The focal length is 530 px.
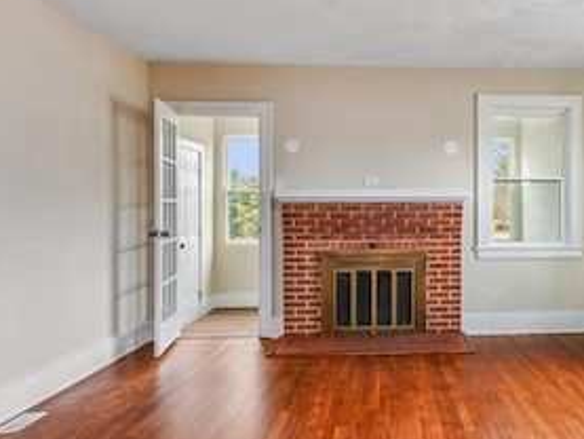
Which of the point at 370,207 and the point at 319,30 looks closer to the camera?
the point at 319,30

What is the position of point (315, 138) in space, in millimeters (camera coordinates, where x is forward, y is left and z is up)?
(4818, -264, 729)

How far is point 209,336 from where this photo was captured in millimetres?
5188

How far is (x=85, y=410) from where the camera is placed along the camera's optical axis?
11.3 feet

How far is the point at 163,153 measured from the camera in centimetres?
470

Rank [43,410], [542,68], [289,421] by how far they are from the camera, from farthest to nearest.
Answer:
[542,68] > [43,410] > [289,421]

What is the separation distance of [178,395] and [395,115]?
111 inches

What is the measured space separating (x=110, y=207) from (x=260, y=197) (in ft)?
3.73

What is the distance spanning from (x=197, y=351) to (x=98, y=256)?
1.07 m

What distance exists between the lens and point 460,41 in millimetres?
3748

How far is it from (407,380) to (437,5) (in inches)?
95.7

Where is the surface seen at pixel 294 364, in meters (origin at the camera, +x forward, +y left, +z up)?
(4.07, -0.07, -1.08)

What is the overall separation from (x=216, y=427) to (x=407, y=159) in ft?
9.07

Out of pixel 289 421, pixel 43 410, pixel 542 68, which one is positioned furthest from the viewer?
pixel 542 68

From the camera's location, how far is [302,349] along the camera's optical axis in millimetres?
4363

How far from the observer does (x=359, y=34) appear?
149 inches

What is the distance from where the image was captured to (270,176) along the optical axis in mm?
4883

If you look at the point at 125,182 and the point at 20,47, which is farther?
the point at 125,182

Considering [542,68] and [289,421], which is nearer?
[289,421]

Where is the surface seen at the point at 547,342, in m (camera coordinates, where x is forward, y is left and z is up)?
(4.08, -2.17, -1.06)

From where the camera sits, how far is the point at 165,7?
11.8 ft

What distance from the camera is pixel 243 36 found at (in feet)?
13.4

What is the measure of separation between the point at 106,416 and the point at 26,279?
929mm
